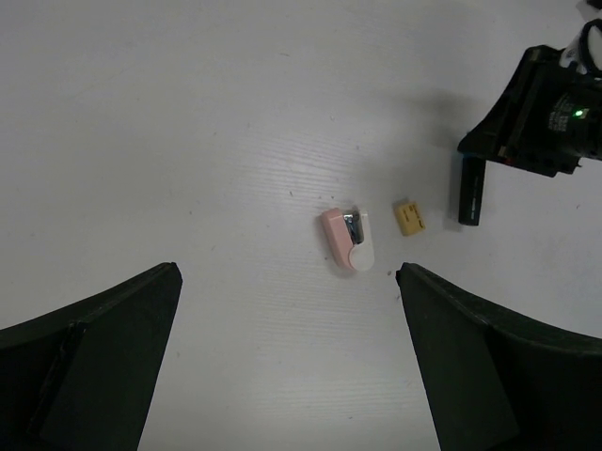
- closest between the surface at <340, 31> and the surface at <175, 388>: the surface at <175, 388>
- depth to the tan eraser block near <408, 218>: 0.383 meters
- Euclidean the surface at <246, 289>–the tan eraser block near <408, 218>: 0.180 meters
- the pink-and-white eraser near <346, 241> depth: 0.350 meters
